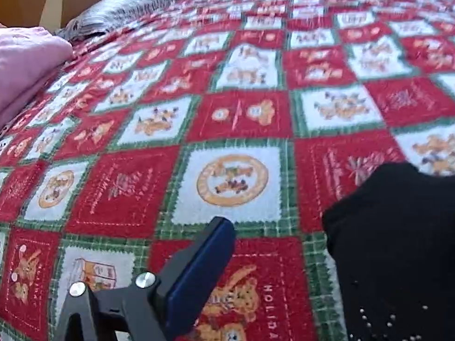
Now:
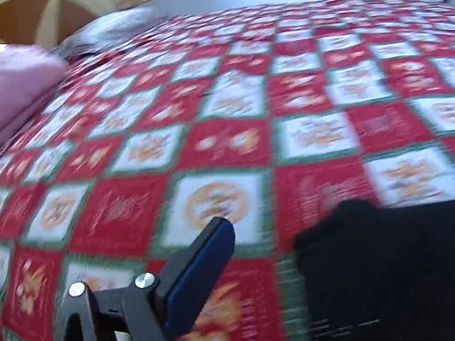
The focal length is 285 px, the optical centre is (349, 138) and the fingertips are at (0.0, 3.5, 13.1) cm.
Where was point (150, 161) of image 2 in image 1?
[158, 134]
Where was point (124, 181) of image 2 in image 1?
[129, 155]
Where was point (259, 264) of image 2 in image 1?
[280, 245]
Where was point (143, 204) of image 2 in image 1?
[150, 179]
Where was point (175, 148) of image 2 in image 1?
[186, 120]
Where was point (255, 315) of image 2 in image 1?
[276, 303]
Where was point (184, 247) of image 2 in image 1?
[193, 228]
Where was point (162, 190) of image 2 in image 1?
[171, 164]
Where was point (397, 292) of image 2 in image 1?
[444, 275]
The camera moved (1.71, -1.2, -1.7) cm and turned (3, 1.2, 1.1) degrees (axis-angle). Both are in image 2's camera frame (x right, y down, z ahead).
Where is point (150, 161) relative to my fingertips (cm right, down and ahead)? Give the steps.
Match in image 1: (158, 134)
Lens distortion: too large to triangulate
Depth by eye ≈ 23.8 cm
Right of the camera ≈ -20.4 cm
Down from the camera ≈ 2.4 cm
Offset = (right, down, depth) - fingertips = (-20.4, 2.4, 23.8) - (0.0, 3.5, 13.1) = (-20.4, -1.1, 10.7) cm
Between the fingers? no
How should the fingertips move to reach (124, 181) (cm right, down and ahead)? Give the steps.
Match in image 1: (129, 155)
Lens distortion: too large to triangulate
Depth by eye ≈ 21.1 cm
Right of the camera ≈ -22.0 cm
Down from the camera ≈ 4.2 cm
Offset = (right, down, depth) - fingertips = (-22.0, 4.2, 21.1) - (0.0, 3.5, 13.1) = (-22.0, 0.7, 8.0) cm
Between the fingers? no
